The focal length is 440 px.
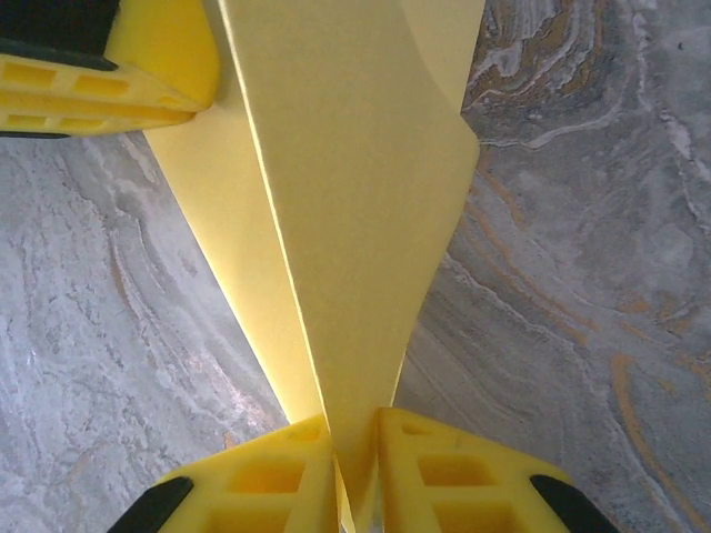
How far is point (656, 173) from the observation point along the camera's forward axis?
92 millimetres

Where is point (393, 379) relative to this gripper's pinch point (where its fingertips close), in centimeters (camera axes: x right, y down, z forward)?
(0.7, -1.1, 0.1)

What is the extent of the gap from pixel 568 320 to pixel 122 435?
0.119 m

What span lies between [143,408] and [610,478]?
0.114 meters

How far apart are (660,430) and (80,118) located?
0.500 feet

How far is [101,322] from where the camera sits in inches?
4.93

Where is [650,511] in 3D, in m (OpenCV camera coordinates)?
(0.058, 0.049, 0.085)

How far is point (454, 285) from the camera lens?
100 mm

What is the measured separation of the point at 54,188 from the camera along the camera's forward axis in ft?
0.446

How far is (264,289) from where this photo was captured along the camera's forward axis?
0.367ft

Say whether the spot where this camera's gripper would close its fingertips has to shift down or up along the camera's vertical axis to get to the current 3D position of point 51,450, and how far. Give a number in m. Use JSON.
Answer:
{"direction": "down", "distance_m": 0.018}

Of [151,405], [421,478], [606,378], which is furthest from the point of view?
[151,405]

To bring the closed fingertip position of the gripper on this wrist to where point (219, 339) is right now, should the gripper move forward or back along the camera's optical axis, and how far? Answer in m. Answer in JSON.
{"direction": "forward", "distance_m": 0.021}

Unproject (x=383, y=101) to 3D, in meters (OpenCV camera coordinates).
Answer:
(0.005, -0.032, 0.084)

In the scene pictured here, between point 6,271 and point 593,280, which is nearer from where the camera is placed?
point 593,280

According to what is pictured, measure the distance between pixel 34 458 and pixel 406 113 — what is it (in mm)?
141

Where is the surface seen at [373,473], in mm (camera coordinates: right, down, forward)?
(3, 42, 87)

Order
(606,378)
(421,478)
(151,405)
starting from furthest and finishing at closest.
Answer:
(151,405) → (606,378) → (421,478)

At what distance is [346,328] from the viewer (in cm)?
8.0

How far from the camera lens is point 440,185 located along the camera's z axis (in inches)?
3.83

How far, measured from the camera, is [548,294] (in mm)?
95

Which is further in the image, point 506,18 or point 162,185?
point 162,185

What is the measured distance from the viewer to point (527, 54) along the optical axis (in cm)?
10.2

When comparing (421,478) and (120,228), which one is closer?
(421,478)

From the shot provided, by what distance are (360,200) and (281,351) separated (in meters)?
0.048

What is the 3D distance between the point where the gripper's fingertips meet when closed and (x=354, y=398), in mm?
15

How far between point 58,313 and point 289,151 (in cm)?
10.6
